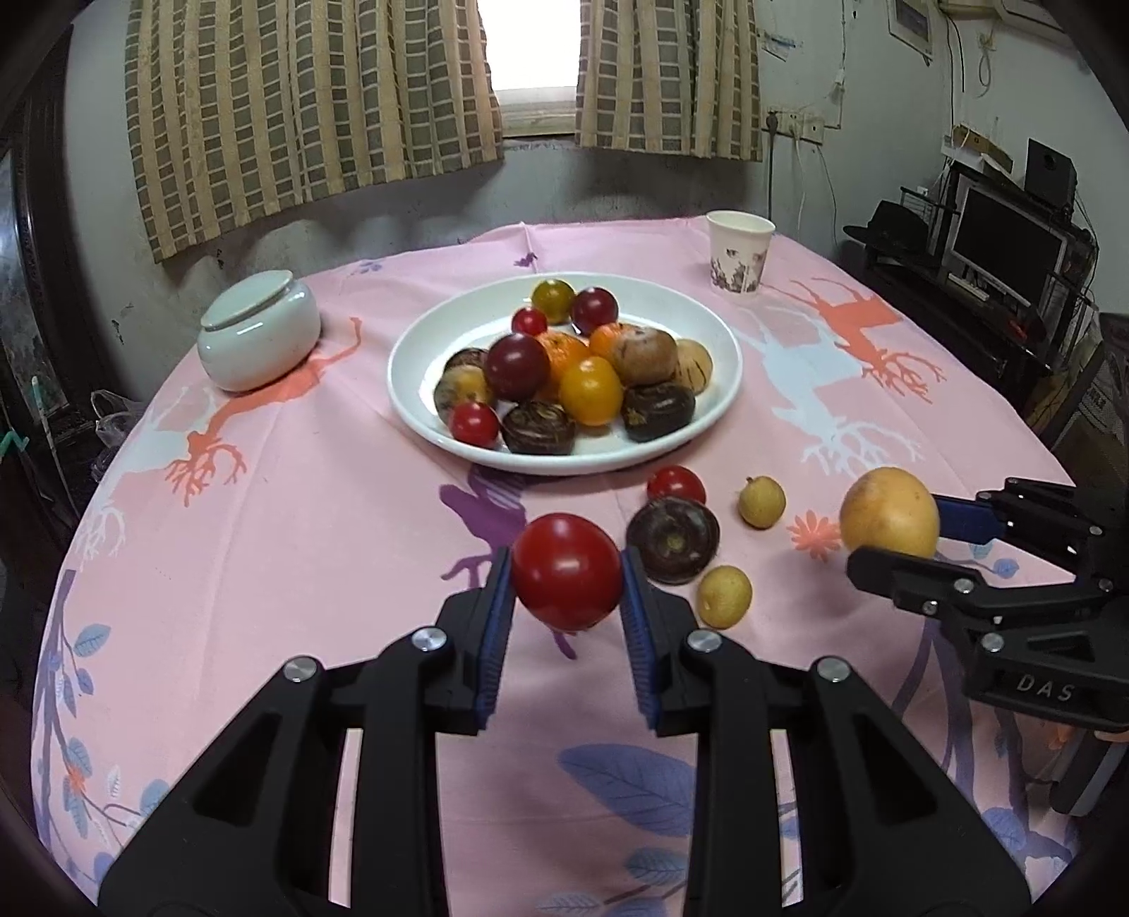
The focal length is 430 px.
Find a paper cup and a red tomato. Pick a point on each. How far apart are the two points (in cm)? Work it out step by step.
Paper cup: at (739, 252), depth ≈ 37.1 cm
Red tomato: at (566, 571), depth ≈ 10.2 cm
Difference in the image plane ≈ 28.1 cm
Depth difference = 37.1 - 10.2 = 26.9 cm
Distance = sqrt(difference in the image plane^2 + depth difference^2) = sqrt(28.1^2 + 26.9^2) = 38.9 cm
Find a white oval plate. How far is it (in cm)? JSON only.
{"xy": [713, 331], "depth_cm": 31.7}
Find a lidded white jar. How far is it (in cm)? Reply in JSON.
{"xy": [258, 331], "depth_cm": 30.7}
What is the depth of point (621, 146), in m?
0.773
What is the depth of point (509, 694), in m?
0.162
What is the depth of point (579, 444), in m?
0.259
